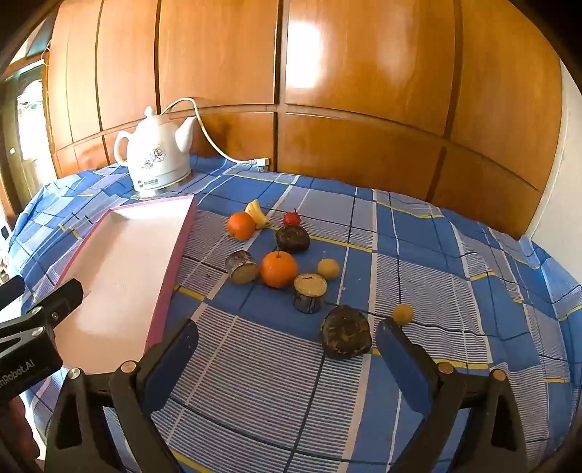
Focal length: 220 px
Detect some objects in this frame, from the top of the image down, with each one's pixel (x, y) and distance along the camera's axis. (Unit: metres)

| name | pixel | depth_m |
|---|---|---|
| white electric kettle | [157, 159] | 0.370 |
| yellow fruit wedge | [253, 209] | 0.325 |
| red strawberry | [293, 218] | 0.325 |
| orange fruit | [240, 226] | 0.291 |
| dark brown round object | [290, 238] | 0.287 |
| white pink tray | [126, 267] | 0.247 |
| small metal can | [240, 268] | 0.231 |
| small yellow round fruit | [329, 269] | 0.254 |
| orange fruit | [278, 269] | 0.233 |
| small metal can | [310, 289] | 0.218 |
| small yellow round fruit | [402, 314] | 0.206 |
| dark brown round object | [345, 333] | 0.181 |

